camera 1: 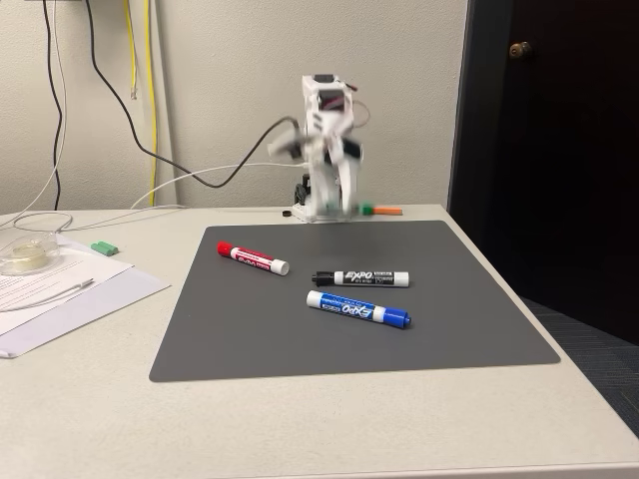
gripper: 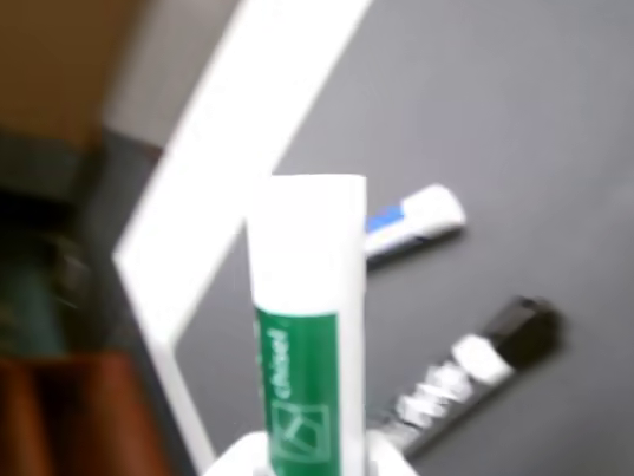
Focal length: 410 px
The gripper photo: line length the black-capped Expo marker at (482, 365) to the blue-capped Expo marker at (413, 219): 6.3 cm
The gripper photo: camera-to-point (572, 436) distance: 14.0 cm
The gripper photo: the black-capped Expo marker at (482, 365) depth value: 14.9 cm
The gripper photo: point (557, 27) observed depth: 15.5 cm
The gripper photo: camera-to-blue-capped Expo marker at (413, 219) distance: 17.2 cm
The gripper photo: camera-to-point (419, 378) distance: 16.7 cm
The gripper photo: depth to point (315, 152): 22.8 cm
